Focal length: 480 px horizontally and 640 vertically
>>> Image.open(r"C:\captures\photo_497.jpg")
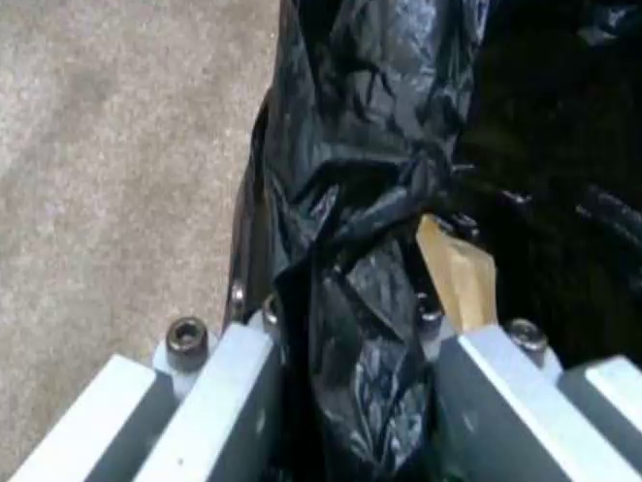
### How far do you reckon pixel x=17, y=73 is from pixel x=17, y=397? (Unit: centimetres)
roughly 26.6 centimeters

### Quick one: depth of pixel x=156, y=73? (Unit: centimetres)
roughly 49.0 centimeters

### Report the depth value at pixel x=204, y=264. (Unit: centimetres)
roughly 41.5 centimeters

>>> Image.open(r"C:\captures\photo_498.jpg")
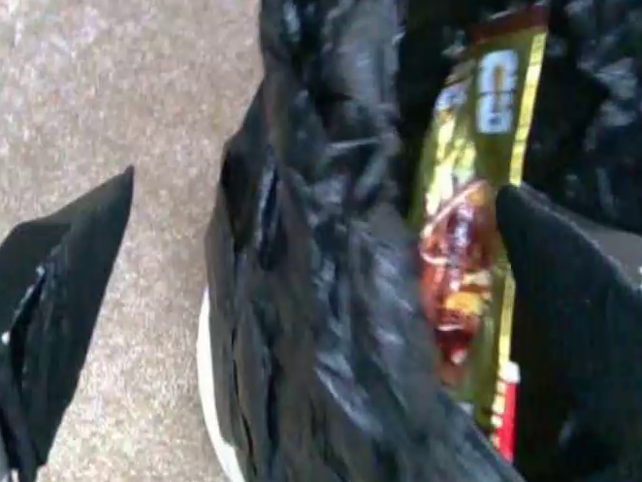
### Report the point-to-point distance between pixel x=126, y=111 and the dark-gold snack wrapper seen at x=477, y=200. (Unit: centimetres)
roughly 26.5 centimeters

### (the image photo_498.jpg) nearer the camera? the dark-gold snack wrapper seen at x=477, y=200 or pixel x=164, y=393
the dark-gold snack wrapper seen at x=477, y=200

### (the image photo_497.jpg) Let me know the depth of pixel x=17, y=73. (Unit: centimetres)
roughly 46.2 centimeters

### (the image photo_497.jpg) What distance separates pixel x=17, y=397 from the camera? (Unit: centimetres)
roughly 34.5 centimeters

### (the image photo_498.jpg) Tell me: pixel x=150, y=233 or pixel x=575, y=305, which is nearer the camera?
pixel x=575, y=305

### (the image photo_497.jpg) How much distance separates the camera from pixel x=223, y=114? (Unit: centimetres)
roughly 48.3 centimeters

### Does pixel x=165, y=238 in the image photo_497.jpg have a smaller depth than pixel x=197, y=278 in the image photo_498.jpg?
no

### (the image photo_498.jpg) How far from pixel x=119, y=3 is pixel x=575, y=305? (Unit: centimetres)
roughly 38.2 centimeters

